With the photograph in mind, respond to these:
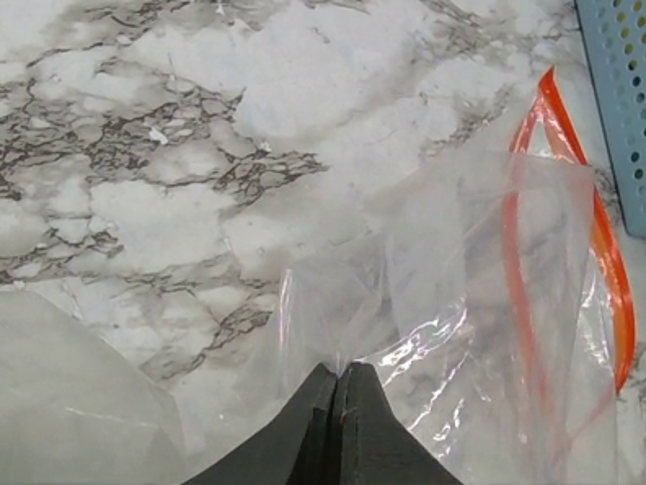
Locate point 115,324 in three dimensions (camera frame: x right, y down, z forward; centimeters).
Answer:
(-8.3, 3.3, 26.0)

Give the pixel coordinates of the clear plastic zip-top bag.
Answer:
(496, 307)

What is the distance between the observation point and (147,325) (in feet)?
0.877

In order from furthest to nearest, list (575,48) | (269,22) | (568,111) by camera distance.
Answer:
(575,48)
(568,111)
(269,22)

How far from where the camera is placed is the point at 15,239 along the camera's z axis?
0.250 meters

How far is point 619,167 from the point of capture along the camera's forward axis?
516 mm

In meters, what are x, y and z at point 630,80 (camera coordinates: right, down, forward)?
(0.251, -0.132, 0.513)

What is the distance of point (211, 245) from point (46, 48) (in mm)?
106

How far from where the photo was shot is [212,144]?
12.32 inches

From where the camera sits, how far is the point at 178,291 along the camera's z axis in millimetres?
279

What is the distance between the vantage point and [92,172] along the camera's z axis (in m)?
0.276

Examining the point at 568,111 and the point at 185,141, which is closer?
the point at 185,141

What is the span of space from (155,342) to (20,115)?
10.5cm

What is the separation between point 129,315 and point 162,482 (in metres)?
0.068

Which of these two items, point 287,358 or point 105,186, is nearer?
point 105,186

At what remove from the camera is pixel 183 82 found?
1.033 ft

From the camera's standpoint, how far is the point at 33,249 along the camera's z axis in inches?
9.95

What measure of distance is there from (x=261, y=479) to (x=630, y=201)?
1.640 ft
